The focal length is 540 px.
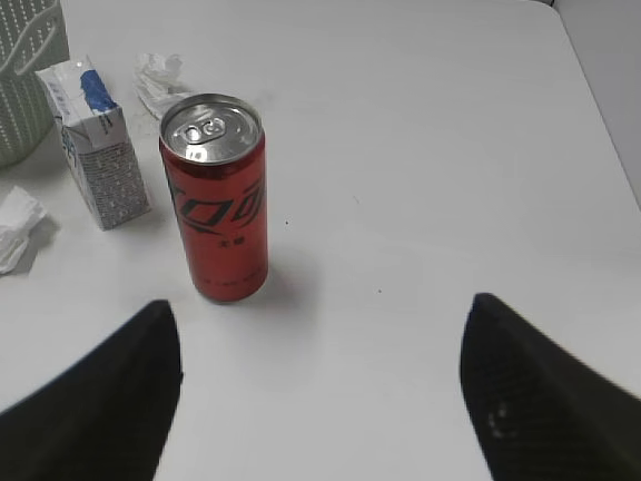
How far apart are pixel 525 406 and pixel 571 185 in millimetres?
420

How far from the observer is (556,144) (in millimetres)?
492

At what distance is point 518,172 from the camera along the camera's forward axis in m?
0.468

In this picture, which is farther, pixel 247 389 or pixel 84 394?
pixel 247 389

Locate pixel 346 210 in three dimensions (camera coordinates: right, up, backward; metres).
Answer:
(0.021, 0.024, -0.433)

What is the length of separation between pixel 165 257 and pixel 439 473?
0.232 m

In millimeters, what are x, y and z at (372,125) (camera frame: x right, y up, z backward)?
(47, 106, -497)

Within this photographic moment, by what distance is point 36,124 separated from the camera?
0.440 metres

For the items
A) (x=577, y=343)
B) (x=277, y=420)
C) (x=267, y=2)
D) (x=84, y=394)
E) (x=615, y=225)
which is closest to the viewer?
(x=84, y=394)

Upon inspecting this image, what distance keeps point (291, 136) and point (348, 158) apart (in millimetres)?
57

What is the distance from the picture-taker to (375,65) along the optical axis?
554 millimetres

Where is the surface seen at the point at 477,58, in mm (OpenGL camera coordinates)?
(165, 191, -568)

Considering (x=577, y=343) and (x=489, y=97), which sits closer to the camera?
(x=577, y=343)

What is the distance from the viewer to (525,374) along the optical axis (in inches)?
3.47

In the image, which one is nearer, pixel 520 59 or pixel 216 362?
pixel 216 362

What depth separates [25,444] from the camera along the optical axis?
2.83 inches

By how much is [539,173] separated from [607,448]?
0.439m

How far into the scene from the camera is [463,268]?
40.3cm

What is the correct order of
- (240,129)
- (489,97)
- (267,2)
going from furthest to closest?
(267,2), (489,97), (240,129)

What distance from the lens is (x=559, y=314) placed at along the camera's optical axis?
1.257 feet

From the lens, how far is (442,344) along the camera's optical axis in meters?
0.365

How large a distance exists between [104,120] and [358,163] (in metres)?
0.209

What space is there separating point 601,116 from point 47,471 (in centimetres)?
56.5
